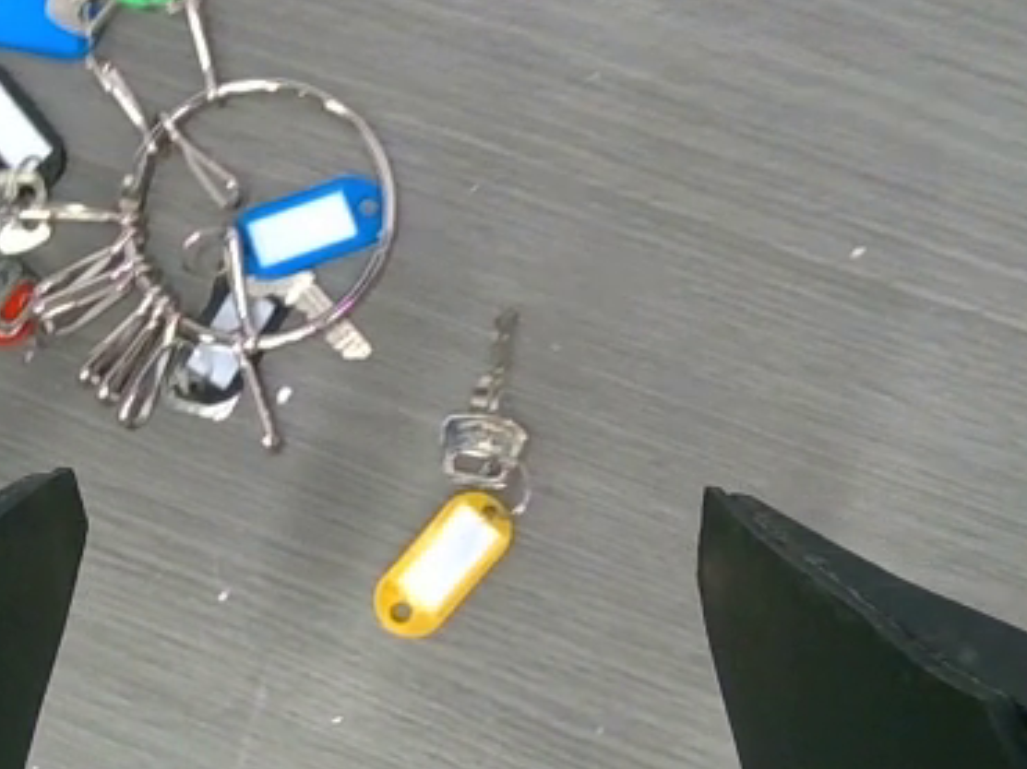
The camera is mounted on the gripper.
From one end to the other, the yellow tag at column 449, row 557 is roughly 4.9 cm.
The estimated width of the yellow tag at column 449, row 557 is 2.2 cm.
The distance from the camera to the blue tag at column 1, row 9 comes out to 33.7 cm.
